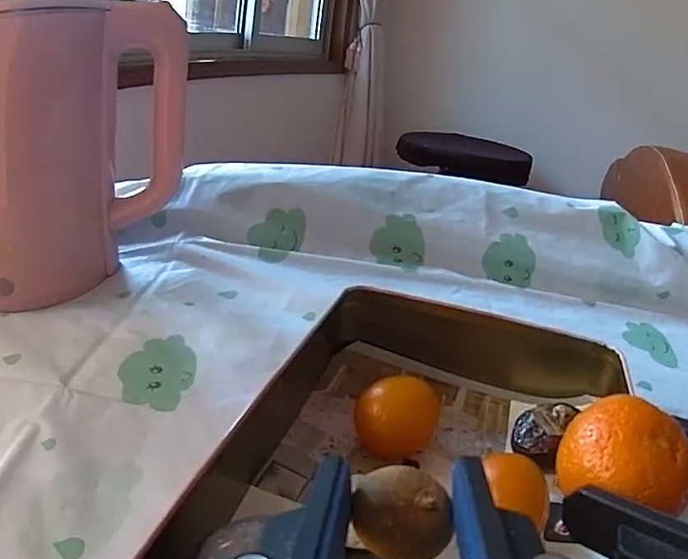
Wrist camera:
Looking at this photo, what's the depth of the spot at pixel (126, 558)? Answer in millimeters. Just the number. 152
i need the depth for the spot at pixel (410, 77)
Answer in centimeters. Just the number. 243.0
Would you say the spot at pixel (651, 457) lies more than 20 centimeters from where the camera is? No.
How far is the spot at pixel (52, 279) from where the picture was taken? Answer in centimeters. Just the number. 31.2
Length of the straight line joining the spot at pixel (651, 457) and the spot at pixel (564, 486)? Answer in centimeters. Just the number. 2.8
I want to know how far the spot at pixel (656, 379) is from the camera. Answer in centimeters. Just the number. 28.2
